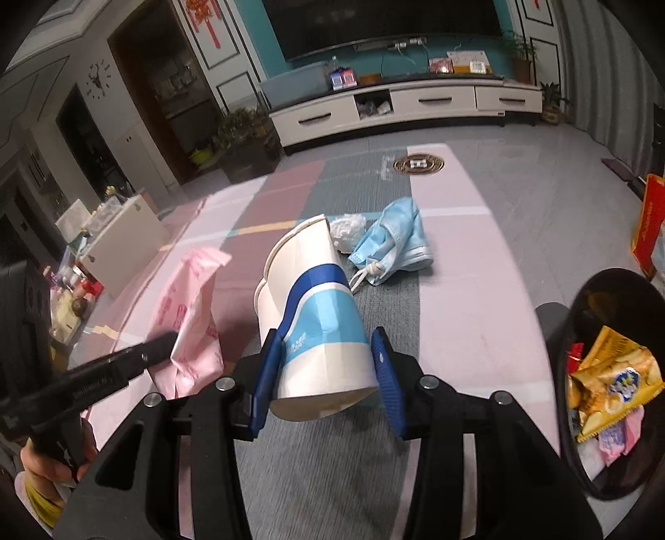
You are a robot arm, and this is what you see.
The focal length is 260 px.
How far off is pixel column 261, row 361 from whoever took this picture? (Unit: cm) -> Close to 9.2 cm.
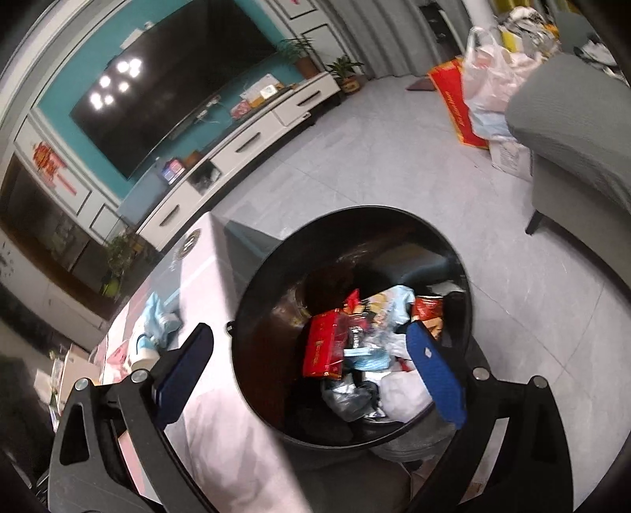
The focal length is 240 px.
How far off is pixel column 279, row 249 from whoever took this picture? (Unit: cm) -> Close to 27.2 cm.
